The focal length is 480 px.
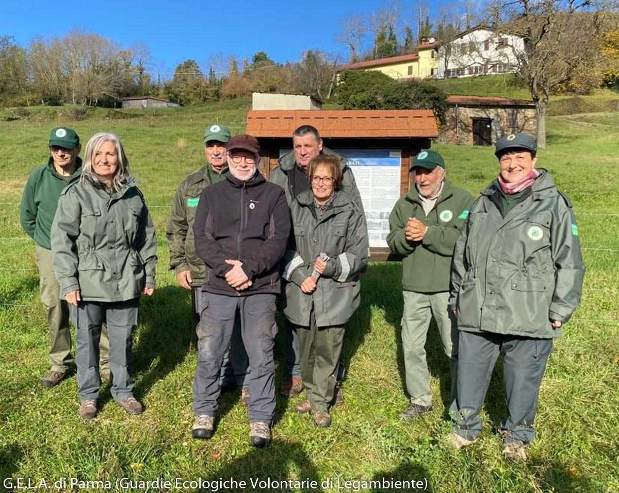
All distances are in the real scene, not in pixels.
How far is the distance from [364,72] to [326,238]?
3633 centimetres

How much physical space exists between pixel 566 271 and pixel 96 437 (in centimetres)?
312

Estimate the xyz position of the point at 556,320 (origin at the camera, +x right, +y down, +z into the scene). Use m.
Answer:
(1.39, 0.42, 2.72)

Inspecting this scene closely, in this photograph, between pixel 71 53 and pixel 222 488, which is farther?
pixel 71 53

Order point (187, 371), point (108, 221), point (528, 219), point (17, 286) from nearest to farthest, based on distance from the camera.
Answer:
point (528, 219)
point (108, 221)
point (187, 371)
point (17, 286)

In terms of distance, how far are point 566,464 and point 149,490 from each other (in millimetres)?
2498

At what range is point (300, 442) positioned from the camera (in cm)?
325

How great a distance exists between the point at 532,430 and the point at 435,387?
1.04m

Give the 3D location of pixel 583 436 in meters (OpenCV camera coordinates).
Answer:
(1.83, 1.27, 3.22)

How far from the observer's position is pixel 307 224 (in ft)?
10.9

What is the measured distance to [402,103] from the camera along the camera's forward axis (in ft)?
90.0

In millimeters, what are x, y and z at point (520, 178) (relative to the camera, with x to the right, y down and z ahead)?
(1229, -397, 2809)

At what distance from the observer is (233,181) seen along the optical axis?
3145 mm

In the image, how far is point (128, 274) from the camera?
133 inches

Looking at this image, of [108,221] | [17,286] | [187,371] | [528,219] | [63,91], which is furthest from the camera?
[63,91]

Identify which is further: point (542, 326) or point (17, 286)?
point (17, 286)

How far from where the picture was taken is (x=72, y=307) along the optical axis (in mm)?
3393

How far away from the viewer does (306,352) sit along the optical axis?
137 inches

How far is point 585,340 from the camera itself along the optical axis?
4648 millimetres

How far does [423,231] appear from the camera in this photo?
337 cm

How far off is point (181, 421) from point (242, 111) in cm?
3648

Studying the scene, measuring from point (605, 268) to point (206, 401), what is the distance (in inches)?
239

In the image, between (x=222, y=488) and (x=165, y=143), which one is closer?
(x=222, y=488)
